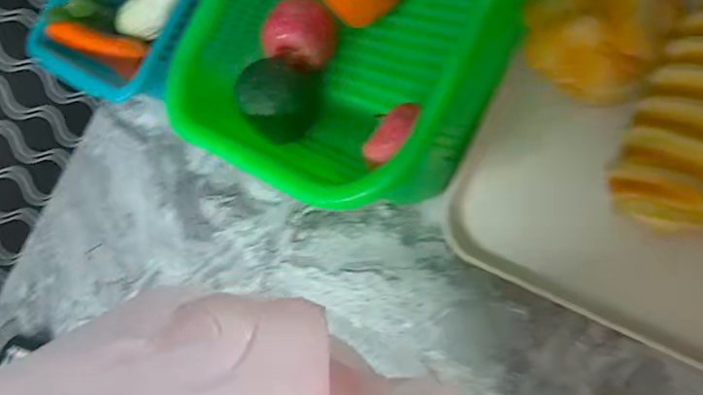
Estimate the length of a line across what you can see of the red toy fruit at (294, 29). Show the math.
Actual size ≈ 6.2 cm
Edge pixels: (266, 20), (337, 43)
Apparent size = √((337 − 266)² + (43 − 20)²) = 75 px
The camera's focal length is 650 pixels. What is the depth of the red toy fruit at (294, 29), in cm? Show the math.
Distance = focal length × actual size / apparent size = 650 × 6.2 / 75 = 53.7 cm
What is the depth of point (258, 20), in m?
0.57
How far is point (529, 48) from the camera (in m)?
0.41
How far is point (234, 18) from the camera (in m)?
0.56
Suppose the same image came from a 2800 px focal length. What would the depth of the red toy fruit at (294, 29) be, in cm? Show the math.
Distance = focal length × actual size / apparent size = 2800 × 6.2 / 75 = 231.5 cm
